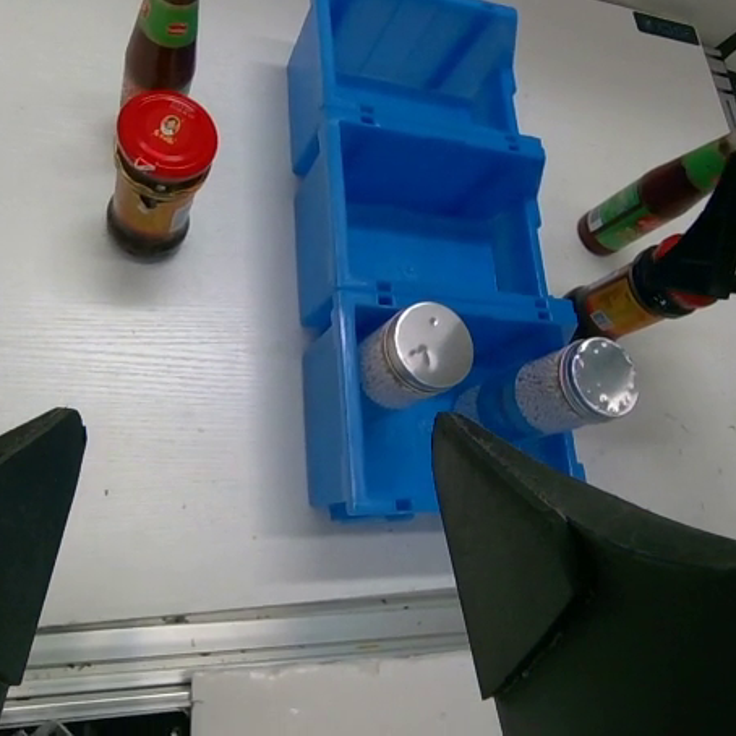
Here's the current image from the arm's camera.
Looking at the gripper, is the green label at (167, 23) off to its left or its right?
Left.
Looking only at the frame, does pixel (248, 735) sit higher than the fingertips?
No.
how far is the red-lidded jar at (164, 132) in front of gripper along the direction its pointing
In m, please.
About 0.286 m.
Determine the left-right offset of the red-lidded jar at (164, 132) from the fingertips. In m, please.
Left by 0.069 m.
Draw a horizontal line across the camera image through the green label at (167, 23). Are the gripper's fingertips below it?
Yes.
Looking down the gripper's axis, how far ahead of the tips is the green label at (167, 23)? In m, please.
About 0.357 m.
